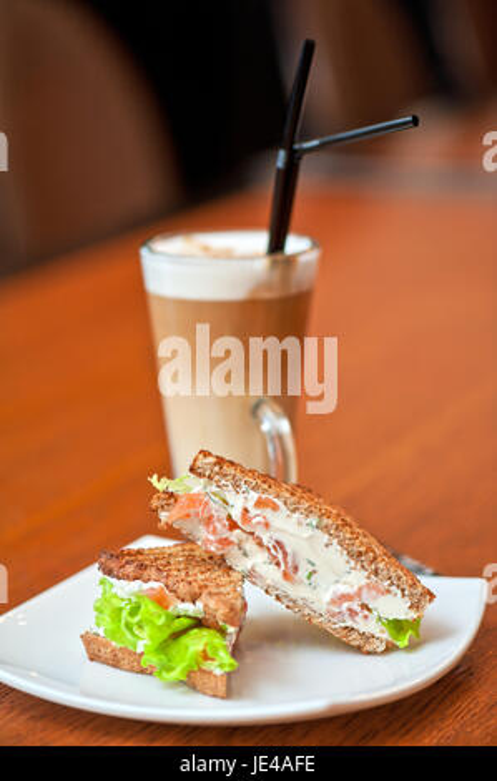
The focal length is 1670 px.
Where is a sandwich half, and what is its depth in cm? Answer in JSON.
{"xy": [295, 550], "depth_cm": 68.6}
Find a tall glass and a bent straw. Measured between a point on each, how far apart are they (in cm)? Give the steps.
Tall glass: at (228, 341), depth ≈ 84.4 cm
Bent straw: at (288, 155), depth ≈ 81.4 cm
Difference across the image ≈ 9.5 cm
Depth difference = 84.4 - 81.4 = 3.0 cm
Straight-line distance = √(difference across the image² + depth difference²) = √(9.5² + 3.0²) = 10.0 cm
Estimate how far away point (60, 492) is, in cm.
90.4
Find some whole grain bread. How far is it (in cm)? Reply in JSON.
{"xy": [328, 524], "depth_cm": 68.4}
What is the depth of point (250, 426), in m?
0.857
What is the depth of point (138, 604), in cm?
66.8
